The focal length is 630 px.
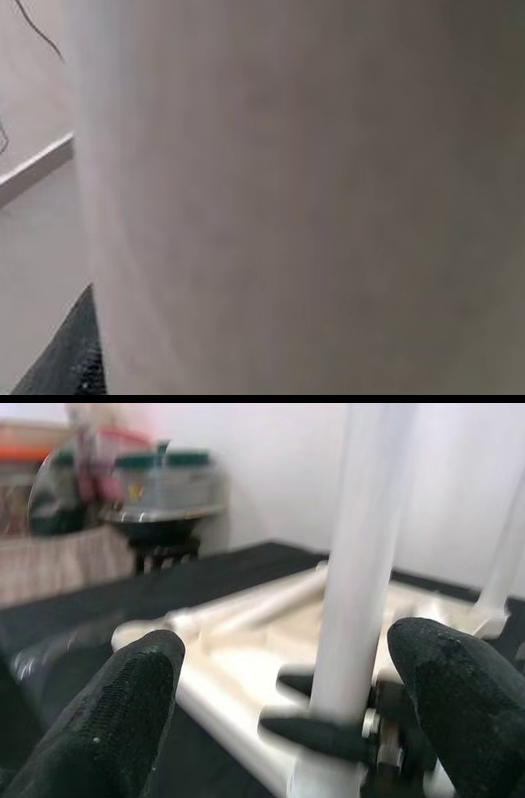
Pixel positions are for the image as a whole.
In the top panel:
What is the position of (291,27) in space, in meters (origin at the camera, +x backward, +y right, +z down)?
(-0.044, 0.002, -0.012)

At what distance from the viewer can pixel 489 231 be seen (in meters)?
0.049

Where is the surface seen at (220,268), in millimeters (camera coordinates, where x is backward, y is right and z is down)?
(-52, -3, 6)

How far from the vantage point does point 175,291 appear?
5.4 cm

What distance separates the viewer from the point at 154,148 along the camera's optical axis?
0.050 metres

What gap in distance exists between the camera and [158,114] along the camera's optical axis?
1.93 inches

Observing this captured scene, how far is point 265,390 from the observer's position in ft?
0.182

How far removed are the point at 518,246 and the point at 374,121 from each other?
16 mm

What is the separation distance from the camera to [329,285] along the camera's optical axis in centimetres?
5.1

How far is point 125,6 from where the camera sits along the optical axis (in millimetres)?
47

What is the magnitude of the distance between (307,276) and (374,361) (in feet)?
0.033

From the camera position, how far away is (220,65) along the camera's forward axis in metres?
0.046

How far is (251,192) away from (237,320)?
0.012 metres

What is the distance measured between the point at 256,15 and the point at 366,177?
0.014 metres
